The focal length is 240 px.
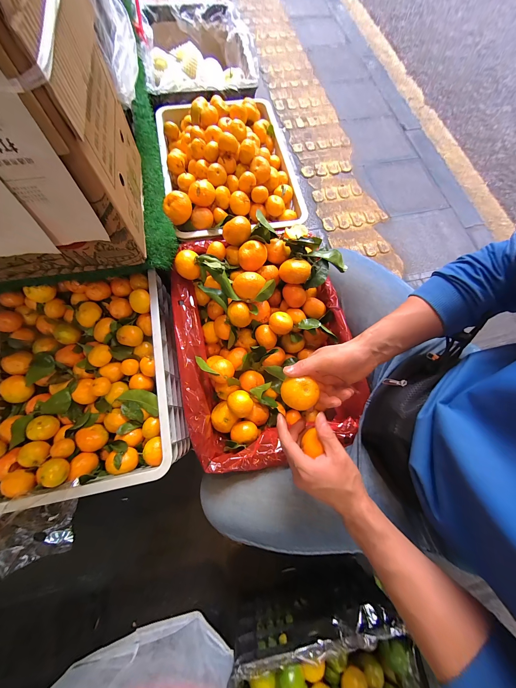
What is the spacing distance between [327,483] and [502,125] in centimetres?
229.9

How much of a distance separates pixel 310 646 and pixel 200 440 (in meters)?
0.379

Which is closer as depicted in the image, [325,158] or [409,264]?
[409,264]

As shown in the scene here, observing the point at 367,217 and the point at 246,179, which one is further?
the point at 367,217

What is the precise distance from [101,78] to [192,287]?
0.341 meters

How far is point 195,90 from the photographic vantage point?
0.691 m

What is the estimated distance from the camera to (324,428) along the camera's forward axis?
1.095 ft

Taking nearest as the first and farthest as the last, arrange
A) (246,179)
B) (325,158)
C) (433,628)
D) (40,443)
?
(433,628), (40,443), (246,179), (325,158)

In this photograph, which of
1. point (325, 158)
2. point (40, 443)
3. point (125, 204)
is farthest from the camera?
point (325, 158)

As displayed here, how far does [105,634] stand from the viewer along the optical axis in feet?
1.733

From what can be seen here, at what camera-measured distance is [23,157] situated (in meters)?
0.250

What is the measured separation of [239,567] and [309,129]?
168.4 cm

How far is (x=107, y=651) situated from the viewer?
495 millimetres

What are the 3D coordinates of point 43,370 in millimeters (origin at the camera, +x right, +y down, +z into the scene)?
(-442, 55, 494)

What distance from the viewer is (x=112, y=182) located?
13.71 inches

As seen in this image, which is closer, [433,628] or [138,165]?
[433,628]

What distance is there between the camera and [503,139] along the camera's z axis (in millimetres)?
1368

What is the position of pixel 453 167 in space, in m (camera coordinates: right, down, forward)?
(1.043, -0.941, 1.275)

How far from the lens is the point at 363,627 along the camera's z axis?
41.2cm

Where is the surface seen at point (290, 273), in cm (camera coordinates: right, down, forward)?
(6.7, -14.8, 50.0)

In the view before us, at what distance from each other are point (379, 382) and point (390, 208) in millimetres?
895

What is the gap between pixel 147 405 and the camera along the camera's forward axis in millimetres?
491

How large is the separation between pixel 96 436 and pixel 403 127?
1772mm
